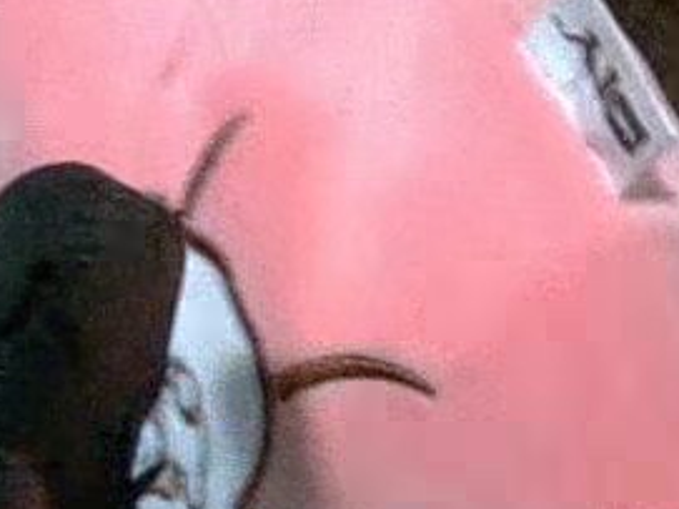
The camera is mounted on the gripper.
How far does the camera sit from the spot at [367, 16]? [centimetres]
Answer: 13.3 cm
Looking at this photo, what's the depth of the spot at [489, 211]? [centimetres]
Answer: 11.8 cm
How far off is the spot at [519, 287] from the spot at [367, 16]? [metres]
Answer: 0.043 m
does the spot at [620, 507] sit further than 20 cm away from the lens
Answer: No
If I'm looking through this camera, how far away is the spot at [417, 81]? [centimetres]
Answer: 12.6 cm
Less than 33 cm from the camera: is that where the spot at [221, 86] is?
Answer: Yes
